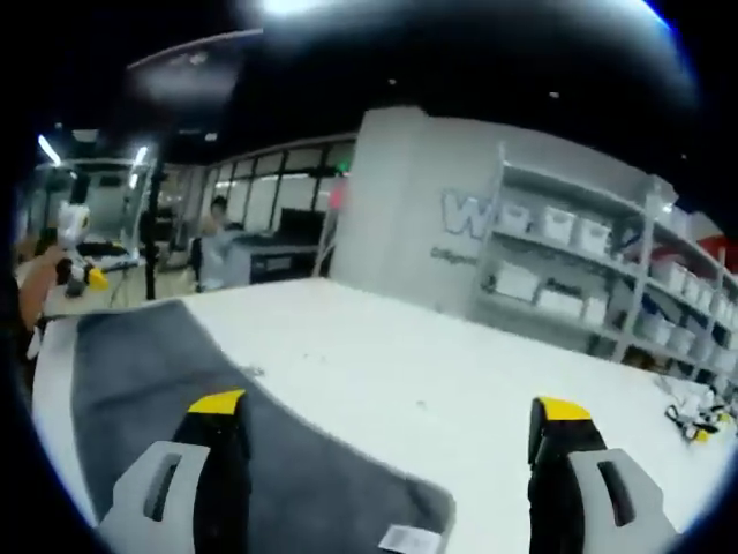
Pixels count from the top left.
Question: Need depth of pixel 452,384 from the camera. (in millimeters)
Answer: 432 mm.

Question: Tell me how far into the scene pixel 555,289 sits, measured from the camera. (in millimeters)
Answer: 2076 mm.

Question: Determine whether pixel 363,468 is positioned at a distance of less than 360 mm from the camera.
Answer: Yes.

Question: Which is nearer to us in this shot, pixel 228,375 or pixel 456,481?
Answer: Pixel 456,481.

